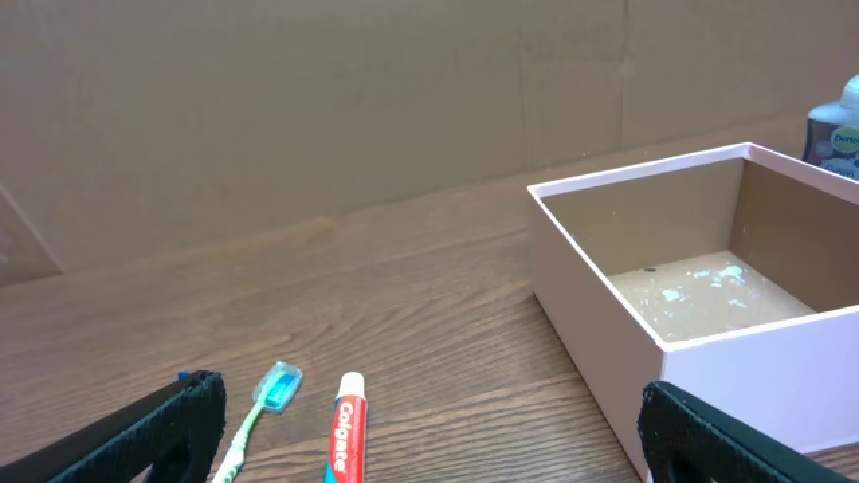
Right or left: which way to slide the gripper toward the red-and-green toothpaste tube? left
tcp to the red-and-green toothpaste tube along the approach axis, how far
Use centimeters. 10.9 cm
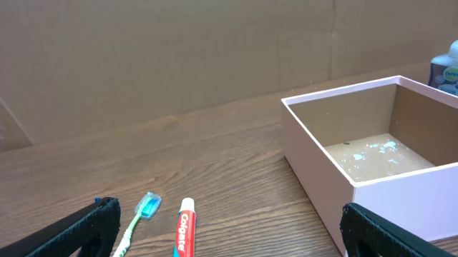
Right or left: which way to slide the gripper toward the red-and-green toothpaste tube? left
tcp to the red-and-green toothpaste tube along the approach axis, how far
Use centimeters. 10.2 cm
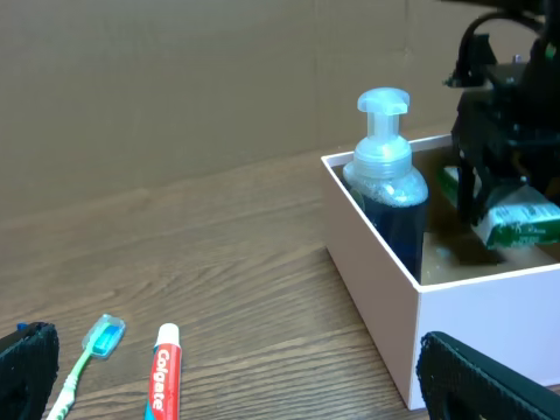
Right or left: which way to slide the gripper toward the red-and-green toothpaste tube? left
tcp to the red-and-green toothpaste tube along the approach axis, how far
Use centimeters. 10.9 cm
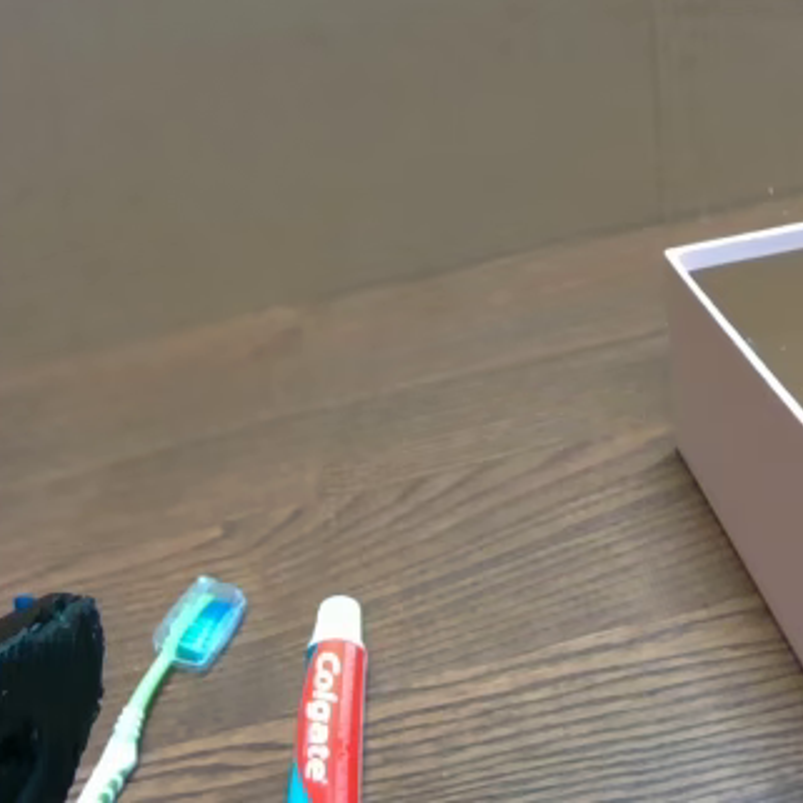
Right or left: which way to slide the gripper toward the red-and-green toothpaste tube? left
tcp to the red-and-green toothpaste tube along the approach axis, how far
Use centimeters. 11.8 cm
